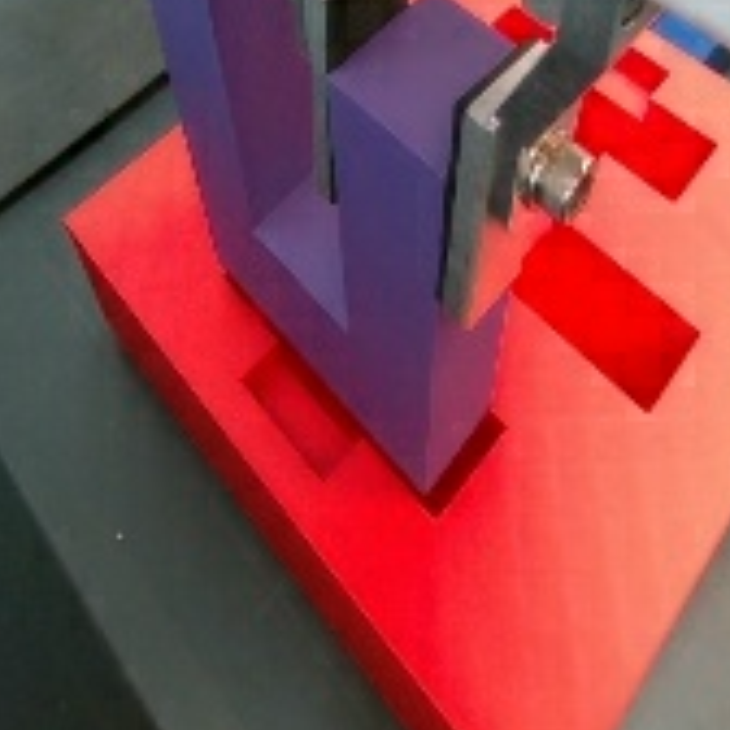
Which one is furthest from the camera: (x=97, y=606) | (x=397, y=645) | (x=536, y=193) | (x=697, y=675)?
(x=97, y=606)

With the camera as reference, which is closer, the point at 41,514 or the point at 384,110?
the point at 384,110

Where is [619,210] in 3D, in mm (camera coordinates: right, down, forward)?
(95, -43, 254)

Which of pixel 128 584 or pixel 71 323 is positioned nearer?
pixel 128 584

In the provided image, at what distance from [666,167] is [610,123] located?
2.9cm

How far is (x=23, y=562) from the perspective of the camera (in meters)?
0.236

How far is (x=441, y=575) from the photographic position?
195mm

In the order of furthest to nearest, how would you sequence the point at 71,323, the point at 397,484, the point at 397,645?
the point at 71,323 > the point at 397,484 > the point at 397,645

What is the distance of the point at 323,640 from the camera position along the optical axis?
0.793 ft

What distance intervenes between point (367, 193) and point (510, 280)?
1.31 inches

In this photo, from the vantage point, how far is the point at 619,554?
0.644 feet

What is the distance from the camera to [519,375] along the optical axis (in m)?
0.224

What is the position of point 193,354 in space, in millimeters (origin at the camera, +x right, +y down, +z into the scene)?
(-58, -3, 232)

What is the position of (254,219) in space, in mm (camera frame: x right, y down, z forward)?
(-33, -33, 205)

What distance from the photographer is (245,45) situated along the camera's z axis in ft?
0.562

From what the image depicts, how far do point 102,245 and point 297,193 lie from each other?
0.089 metres

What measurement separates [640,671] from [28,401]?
0.819 ft

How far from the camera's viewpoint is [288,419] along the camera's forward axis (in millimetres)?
252

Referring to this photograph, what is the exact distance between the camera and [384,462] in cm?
21.2

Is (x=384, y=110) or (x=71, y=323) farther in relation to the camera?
(x=71, y=323)

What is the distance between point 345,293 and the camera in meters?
0.176

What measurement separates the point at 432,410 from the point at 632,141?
7.02 inches

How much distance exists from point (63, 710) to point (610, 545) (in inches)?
6.39
